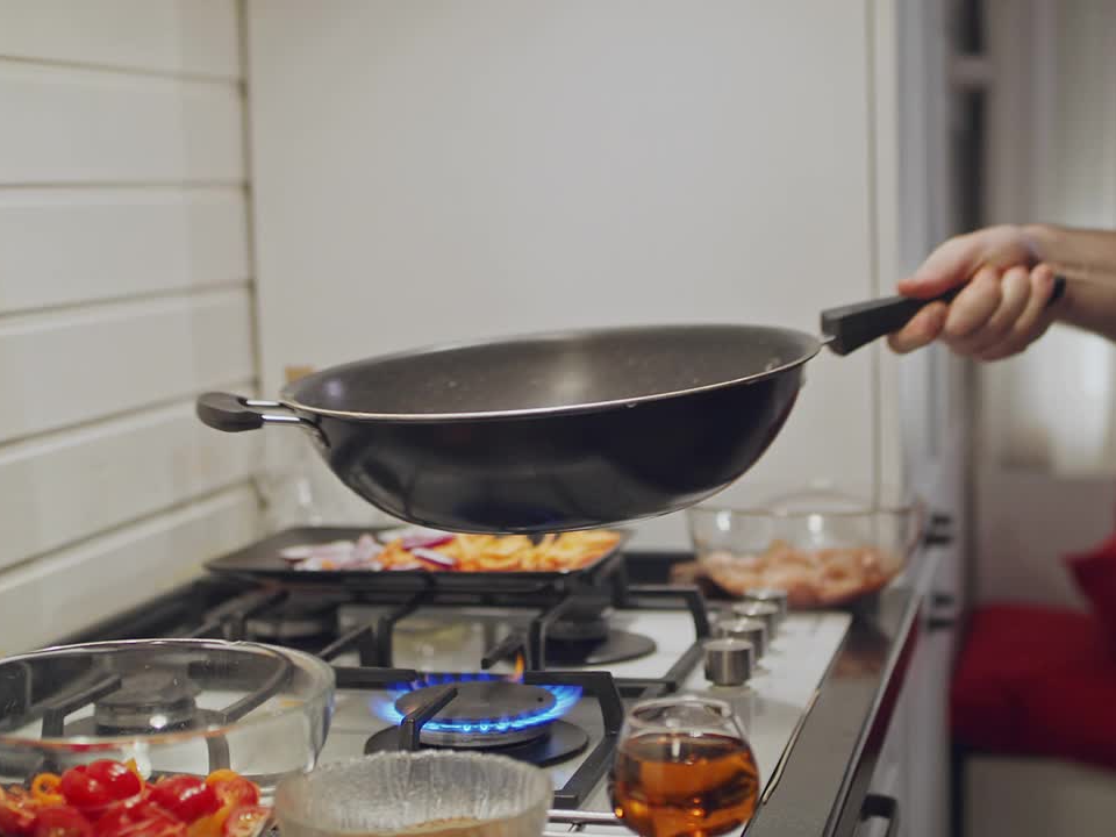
Of the clear glass bowl located at <145, 708> and the gas stove, which is a longer way from the camera? Tell me briefly. The gas stove, I'd say.
The gas stove located at <506, 669> is how far from the aluminum tray located at <398, 580>? [metres] Tell me briefly. Somewhere around 0.10 m.
Identify whichever of the aluminum tray and the frying pan lies farther from the camera. Answer in a sentence. The more distant is the aluminum tray.
